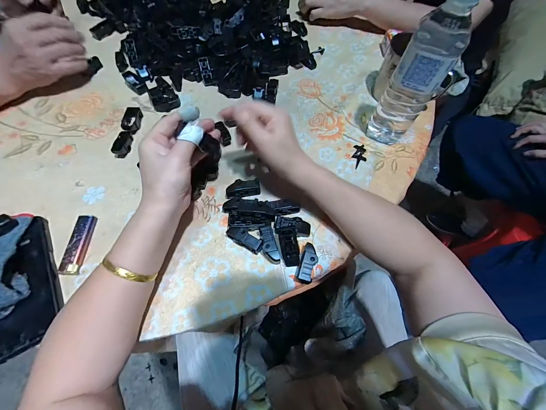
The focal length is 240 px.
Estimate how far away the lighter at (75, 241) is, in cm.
32.1
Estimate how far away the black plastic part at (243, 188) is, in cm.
35.8
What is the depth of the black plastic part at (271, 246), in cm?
32.1
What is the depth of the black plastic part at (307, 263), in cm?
31.1
